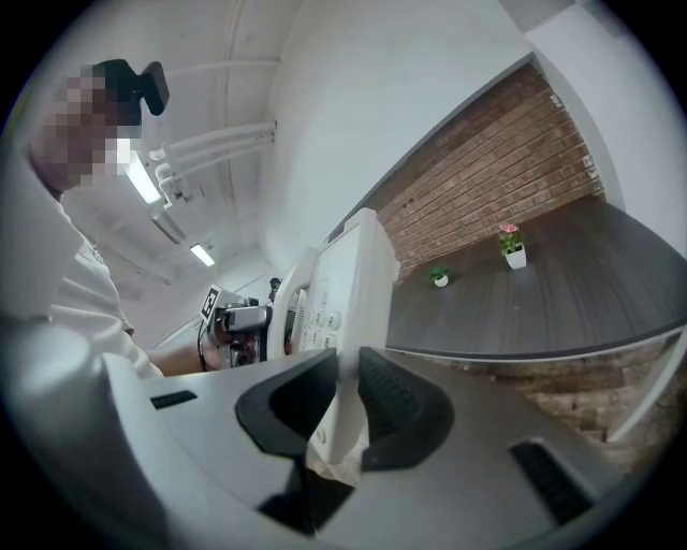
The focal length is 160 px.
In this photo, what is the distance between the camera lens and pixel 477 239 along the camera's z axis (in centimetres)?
83.8

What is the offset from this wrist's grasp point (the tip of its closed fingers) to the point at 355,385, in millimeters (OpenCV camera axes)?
(13, 33, 1)

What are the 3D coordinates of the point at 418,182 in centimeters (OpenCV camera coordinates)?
(46.0, -58.6, 93.2)

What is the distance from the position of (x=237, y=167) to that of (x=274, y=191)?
701 millimetres

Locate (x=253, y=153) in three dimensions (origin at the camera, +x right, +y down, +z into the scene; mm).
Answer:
(-1343, -1698, 1819)

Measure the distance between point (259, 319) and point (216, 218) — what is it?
345.0cm

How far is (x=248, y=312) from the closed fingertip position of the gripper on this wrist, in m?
0.15

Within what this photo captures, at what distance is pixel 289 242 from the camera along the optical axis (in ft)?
8.70

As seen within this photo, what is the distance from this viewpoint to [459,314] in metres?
0.48

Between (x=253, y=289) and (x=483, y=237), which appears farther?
(x=253, y=289)

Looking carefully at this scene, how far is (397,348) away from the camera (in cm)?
54.5

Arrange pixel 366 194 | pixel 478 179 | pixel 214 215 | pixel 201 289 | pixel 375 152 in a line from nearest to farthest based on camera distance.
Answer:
pixel 478 179 < pixel 375 152 < pixel 366 194 < pixel 214 215 < pixel 201 289

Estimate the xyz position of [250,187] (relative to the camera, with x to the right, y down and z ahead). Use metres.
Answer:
(-1.704, -1.479, 2.408)

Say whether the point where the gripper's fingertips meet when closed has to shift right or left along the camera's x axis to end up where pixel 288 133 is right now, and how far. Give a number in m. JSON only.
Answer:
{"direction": "left", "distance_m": 0.592}

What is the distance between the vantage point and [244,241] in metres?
3.83

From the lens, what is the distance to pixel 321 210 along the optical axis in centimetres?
157.7

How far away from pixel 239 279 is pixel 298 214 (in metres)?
3.41

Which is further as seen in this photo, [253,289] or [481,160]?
[253,289]

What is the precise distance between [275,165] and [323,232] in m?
1.12

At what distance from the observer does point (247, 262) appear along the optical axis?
4.25 metres

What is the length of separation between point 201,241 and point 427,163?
12.904ft

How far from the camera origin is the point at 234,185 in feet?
7.00

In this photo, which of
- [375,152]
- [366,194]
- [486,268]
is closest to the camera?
[486,268]

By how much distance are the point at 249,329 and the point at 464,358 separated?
0.49 meters

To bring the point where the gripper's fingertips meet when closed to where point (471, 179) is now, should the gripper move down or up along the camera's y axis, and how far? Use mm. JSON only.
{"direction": "up", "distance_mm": 563}

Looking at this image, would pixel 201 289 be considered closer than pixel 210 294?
No

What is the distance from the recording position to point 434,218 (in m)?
0.98
